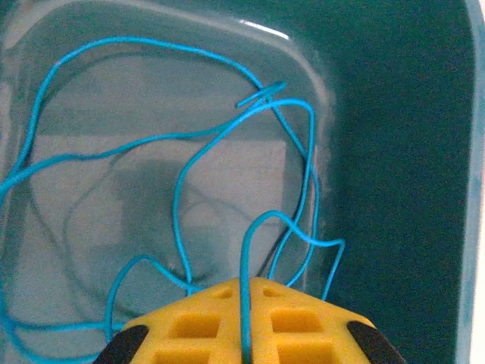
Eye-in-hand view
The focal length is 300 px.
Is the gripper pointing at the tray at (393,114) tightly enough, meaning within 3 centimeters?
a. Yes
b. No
b
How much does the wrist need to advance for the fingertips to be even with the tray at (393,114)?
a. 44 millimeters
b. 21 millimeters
a
